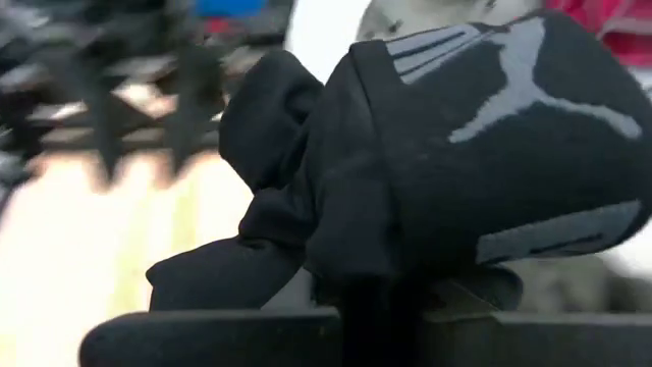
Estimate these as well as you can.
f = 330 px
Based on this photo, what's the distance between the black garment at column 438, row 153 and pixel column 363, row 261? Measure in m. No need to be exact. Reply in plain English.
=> In the real scene, the black garment at column 438, row 153 and pixel column 363, row 261 are separated by 0.03 metres, point to point.
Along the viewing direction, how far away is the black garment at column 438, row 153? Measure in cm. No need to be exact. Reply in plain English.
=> The black garment at column 438, row 153 appears at a camera distance of 7 centimetres.
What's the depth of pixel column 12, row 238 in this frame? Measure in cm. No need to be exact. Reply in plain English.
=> Pixel column 12, row 238 is at a depth of 43 centimetres.
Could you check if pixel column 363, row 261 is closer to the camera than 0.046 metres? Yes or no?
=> no
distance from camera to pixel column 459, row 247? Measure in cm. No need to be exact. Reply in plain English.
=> The distance between the lens and pixel column 459, row 247 is 7 centimetres.
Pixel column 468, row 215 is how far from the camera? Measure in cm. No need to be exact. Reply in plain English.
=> Pixel column 468, row 215 sits 7 centimetres from the camera.
